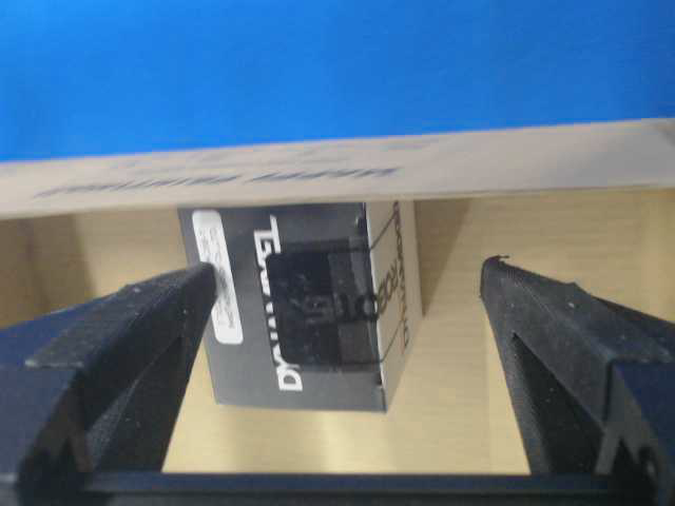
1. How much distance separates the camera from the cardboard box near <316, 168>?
16.3 centimetres
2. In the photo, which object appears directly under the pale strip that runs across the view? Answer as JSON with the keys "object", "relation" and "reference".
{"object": "box with printed lettering", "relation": "under", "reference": "pale strip"}
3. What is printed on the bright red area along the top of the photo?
Nothing visible; that area is blue, not red.
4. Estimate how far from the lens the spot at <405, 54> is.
18.5 centimetres
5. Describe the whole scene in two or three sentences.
A dark box with white lettering on its front sits in the middle of a tan space, with a black gripper finger on either side in the foreground. A blurry beige strip with faint printing crosses the view above the box, and a plain coloured area fills the top of the photo.
